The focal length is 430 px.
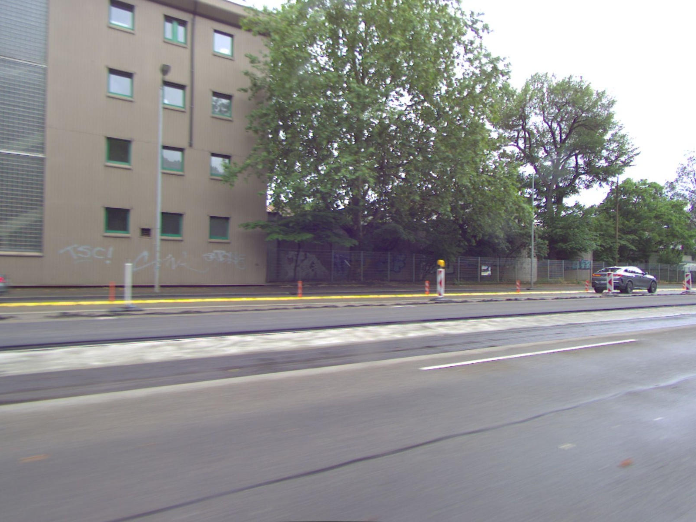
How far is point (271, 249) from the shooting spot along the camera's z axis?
29943mm

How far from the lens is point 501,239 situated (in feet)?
130

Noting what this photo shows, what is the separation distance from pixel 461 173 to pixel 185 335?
68.5 ft

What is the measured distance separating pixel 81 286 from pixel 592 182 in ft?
157

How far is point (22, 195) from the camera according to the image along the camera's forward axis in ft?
68.8

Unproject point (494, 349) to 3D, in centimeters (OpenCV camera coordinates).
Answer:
(258, 150, 763)

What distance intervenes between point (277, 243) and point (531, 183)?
31064 millimetres

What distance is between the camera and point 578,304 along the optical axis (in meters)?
15.9

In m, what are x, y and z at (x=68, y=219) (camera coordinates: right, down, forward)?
(-14.56, -2.10, 21.77)

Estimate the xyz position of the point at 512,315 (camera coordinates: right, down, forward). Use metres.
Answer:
(4.86, 1.55, 12.90)

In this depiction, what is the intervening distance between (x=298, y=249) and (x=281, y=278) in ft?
14.4

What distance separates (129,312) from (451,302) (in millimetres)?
10100

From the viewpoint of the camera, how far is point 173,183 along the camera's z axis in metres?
24.5

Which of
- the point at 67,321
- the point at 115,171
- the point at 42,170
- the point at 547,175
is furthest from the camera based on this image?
the point at 547,175

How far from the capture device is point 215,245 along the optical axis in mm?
25836

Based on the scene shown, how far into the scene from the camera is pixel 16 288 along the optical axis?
1530 centimetres

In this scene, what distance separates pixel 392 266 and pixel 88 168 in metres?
23.2

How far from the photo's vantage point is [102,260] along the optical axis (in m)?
22.6

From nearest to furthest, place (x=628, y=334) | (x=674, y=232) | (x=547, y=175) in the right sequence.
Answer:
(x=628, y=334) < (x=547, y=175) < (x=674, y=232)

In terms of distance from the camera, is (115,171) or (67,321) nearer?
(67,321)

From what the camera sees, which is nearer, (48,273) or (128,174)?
(48,273)

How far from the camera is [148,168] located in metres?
23.9

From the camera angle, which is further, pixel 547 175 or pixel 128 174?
pixel 547 175
